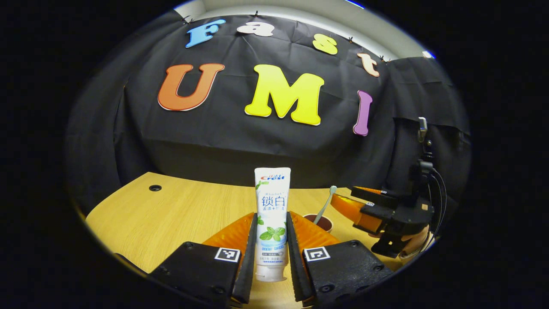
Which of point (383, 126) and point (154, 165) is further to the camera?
point (383, 126)

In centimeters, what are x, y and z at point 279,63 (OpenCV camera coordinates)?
(3.1, -51.0, 50.5)

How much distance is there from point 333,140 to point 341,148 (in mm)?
65

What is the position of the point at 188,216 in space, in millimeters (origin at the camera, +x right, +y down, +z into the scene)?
(-234, 182, 300)

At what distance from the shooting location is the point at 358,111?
2.023 ft

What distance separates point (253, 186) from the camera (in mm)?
590

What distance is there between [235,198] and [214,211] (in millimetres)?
112

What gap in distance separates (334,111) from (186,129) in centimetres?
69.0

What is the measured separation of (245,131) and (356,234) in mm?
572

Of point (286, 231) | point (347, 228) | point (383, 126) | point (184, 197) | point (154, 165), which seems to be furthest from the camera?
point (383, 126)

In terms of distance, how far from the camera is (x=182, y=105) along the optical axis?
1.428 feet

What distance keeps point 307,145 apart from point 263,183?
514 millimetres

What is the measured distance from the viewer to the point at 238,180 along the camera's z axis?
0.566 meters

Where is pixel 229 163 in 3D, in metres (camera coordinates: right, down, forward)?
(-0.176, 0.023, 0.540)

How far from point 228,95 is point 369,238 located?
2.498ft

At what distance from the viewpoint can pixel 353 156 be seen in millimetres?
669

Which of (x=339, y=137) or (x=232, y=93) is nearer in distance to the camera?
(x=232, y=93)

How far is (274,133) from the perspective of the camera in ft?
1.840

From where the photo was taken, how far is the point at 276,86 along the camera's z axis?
524mm

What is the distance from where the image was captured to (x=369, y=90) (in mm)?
600

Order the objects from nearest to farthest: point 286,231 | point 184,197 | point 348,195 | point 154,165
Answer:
point 286,231, point 184,197, point 154,165, point 348,195

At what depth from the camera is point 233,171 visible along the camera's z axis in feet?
1.813

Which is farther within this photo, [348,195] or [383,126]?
[383,126]
